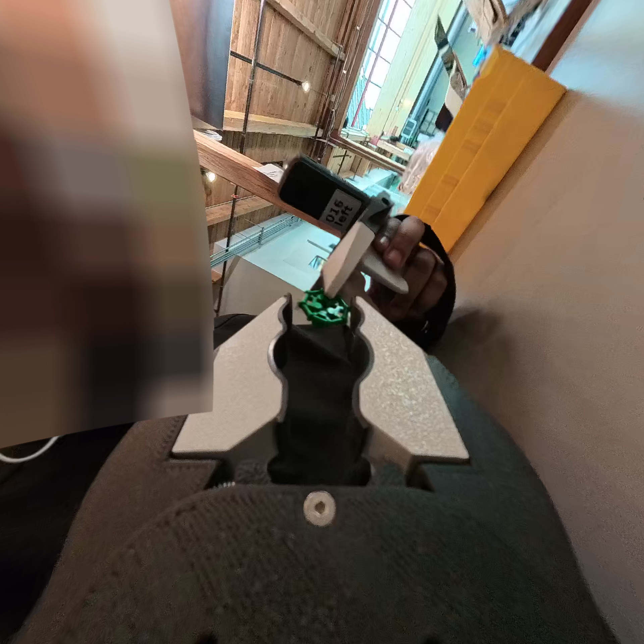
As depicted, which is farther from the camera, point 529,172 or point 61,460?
point 529,172

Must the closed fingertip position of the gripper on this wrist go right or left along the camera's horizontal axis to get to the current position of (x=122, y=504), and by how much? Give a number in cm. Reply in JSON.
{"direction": "left", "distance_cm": 4.0}

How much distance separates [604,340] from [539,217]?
0.159 m

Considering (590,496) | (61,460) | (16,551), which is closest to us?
(590,496)

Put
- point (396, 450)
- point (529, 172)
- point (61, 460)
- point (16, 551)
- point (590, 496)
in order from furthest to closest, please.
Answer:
point (529, 172)
point (61, 460)
point (16, 551)
point (590, 496)
point (396, 450)

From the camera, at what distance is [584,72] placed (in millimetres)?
305

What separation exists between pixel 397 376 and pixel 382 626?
55 mm

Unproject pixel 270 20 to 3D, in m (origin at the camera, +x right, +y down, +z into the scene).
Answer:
(-0.645, -3.795, 3.406)

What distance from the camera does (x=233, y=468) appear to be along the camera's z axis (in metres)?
0.064

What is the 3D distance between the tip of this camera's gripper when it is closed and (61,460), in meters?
0.266

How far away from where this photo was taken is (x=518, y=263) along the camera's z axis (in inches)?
8.70

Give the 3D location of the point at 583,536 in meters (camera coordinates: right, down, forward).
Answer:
(0.085, 0.070, 0.088)

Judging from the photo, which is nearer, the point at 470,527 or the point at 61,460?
the point at 470,527

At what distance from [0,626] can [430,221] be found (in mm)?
591

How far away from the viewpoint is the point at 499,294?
0.223 m

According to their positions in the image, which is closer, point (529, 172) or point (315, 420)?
point (315, 420)

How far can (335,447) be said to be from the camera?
0.842 ft

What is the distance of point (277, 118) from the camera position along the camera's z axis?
4.557 meters

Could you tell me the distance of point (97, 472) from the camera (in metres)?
0.230

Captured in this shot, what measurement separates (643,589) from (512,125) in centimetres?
46.3

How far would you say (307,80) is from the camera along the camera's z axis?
186.15 inches

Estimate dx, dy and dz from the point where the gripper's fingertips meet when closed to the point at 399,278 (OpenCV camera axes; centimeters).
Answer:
(5.7, -1.8, 4.6)

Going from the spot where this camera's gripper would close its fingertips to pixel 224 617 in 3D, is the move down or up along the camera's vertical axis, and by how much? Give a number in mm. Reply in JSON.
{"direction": "down", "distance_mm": 56}

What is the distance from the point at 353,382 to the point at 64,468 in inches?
10.91

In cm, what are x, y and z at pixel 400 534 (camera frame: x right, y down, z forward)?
(1.4, 3.7, 4.7)

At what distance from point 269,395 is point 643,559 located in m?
0.111

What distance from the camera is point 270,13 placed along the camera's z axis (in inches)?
131.36
